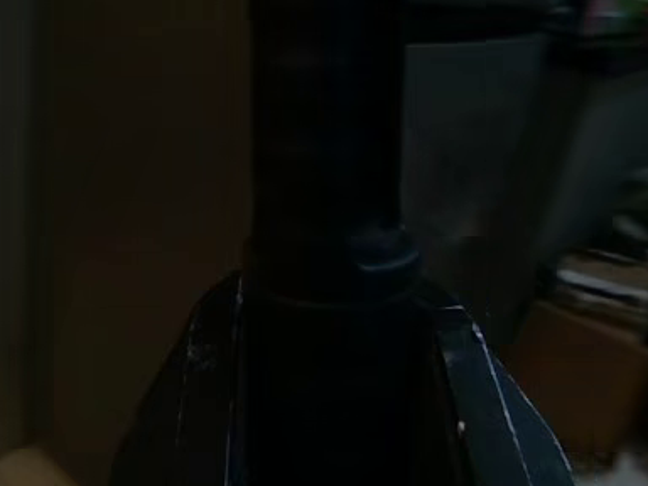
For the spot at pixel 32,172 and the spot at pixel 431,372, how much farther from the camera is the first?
33.9 inches.
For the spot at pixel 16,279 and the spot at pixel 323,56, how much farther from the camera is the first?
36.6 inches.
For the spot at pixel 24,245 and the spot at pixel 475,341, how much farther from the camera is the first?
35.6 inches.
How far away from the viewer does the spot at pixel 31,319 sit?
41.1 inches.
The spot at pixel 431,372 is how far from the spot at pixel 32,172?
38.4 inches.
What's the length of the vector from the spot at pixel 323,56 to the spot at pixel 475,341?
1.5 inches.
